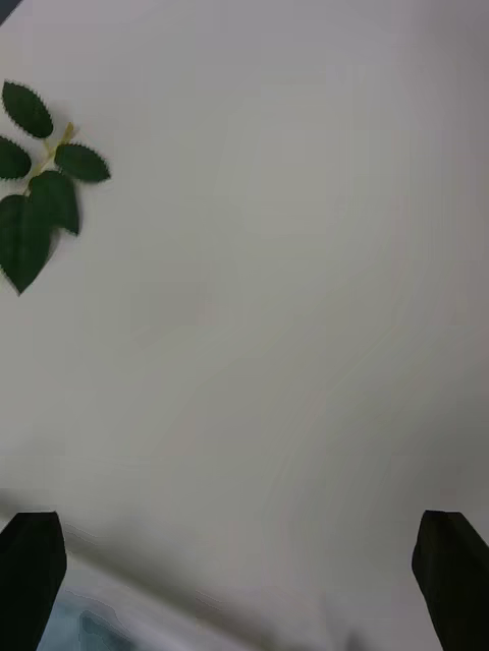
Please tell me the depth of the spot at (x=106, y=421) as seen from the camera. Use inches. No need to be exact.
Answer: 12
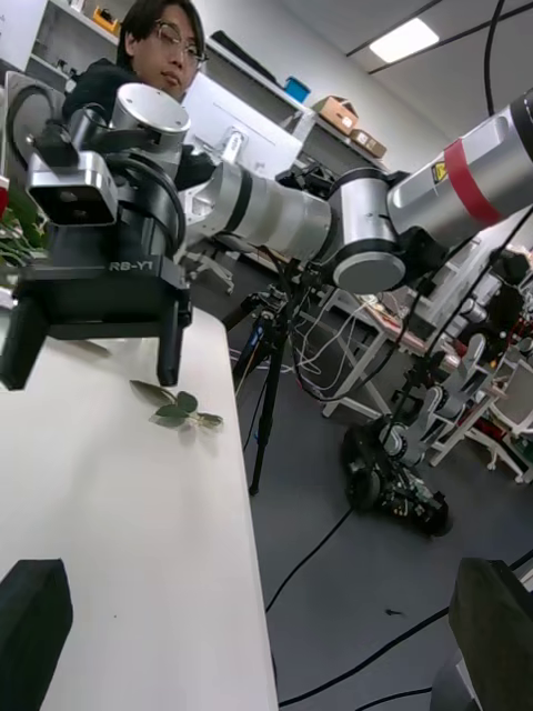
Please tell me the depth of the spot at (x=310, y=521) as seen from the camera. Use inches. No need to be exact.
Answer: 79
